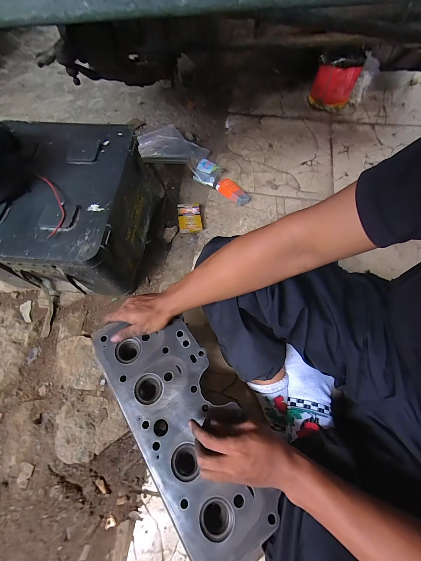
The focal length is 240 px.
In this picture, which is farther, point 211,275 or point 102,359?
point 102,359

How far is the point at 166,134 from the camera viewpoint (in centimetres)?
87.3

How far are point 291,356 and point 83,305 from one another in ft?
1.812

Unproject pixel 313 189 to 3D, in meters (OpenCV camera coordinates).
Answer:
(0.327, -0.290, 0.751)

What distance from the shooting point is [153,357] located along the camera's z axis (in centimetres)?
44.8

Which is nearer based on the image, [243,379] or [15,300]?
[243,379]

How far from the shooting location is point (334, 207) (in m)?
0.270

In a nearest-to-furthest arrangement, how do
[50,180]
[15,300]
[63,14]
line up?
1. [63,14]
2. [50,180]
3. [15,300]

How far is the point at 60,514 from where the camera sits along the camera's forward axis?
467mm

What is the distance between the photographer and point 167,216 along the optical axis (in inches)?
29.98

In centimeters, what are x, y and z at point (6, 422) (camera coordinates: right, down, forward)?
(-46.0, 32.1, 53.3)

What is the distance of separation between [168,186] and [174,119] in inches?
12.96

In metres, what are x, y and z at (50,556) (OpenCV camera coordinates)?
(-0.301, 0.520, 0.444)

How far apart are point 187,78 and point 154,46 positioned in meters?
0.530

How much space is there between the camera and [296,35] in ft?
1.754

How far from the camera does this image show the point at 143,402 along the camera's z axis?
418mm

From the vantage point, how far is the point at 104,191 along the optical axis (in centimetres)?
50.2

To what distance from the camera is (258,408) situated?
1.704 feet

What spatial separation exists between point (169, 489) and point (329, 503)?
0.229 meters

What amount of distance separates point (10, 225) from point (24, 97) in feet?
3.335

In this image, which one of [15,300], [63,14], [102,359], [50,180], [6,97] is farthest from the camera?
[6,97]

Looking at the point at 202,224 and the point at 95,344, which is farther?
the point at 202,224

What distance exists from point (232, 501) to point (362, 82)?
1.429m
